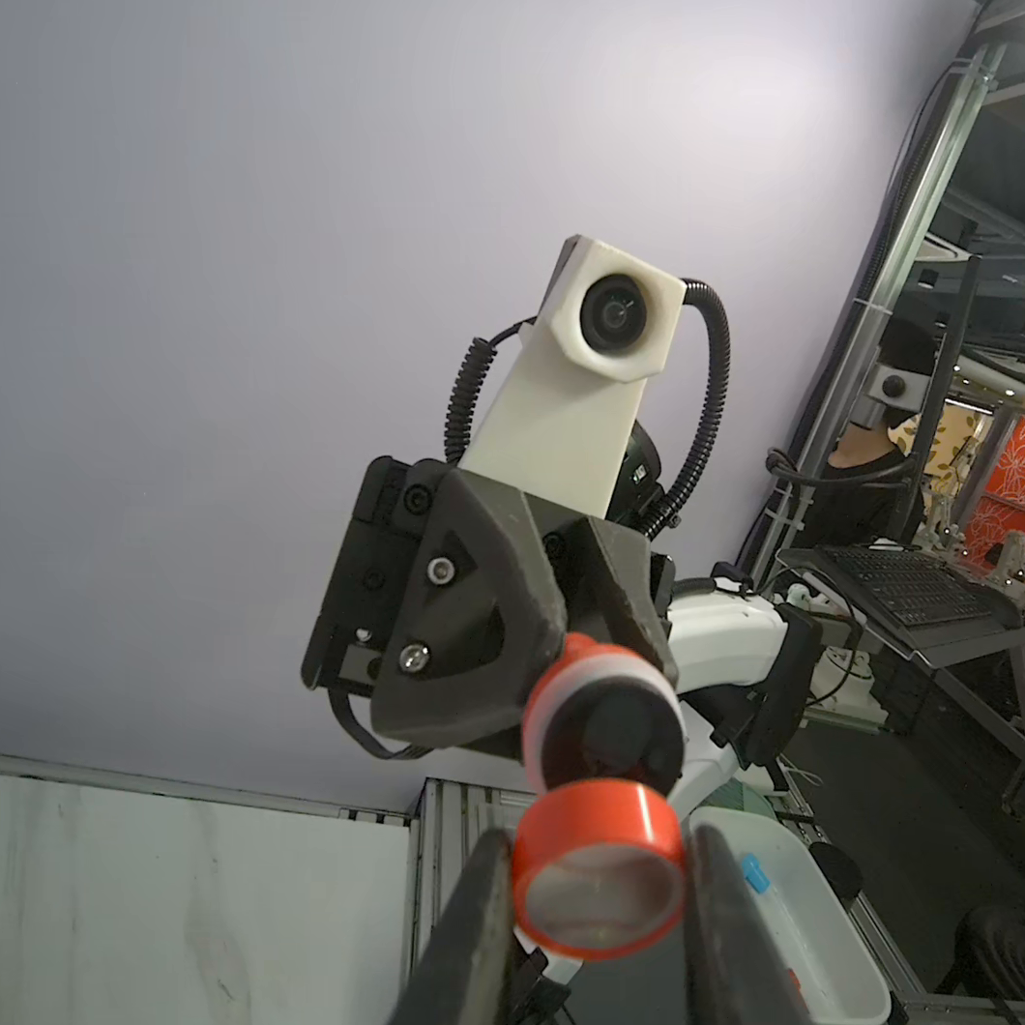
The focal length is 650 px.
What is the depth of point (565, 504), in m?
0.203
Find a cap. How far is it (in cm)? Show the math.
Position in the image: (596, 889)
Endpoints: (599, 779), (599, 959)
Apparent span = 959 − 779 = 180 px
Physical span ≈ 2.3 cm
Depth = focal length × physical span ÷ apparent span = 650 × 2.3 ÷ 180 = 8.3 cm
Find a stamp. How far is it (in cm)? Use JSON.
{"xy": [600, 718], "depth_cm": 10.3}
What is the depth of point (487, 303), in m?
0.627
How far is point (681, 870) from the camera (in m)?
0.086
